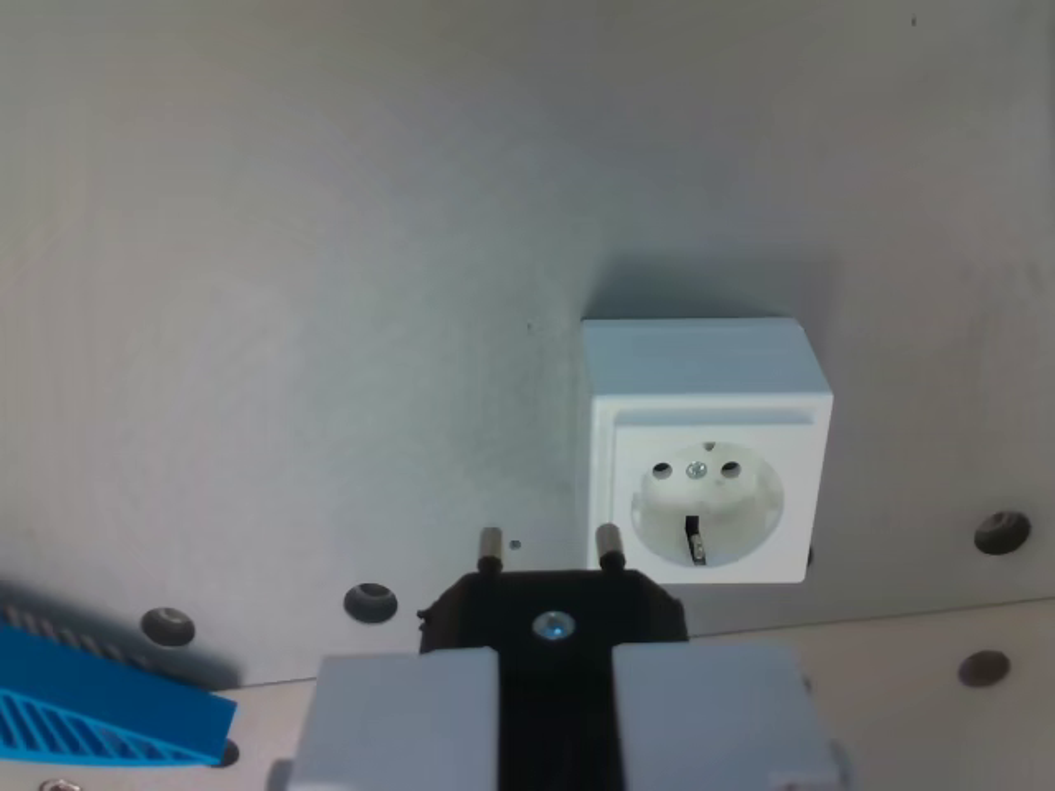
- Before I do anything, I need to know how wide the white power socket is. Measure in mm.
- 60 mm.
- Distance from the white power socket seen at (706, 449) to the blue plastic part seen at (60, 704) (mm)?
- 218 mm.
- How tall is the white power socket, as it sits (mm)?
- 52 mm.
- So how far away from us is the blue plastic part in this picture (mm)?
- 318 mm.
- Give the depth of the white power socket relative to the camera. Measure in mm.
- 272 mm.
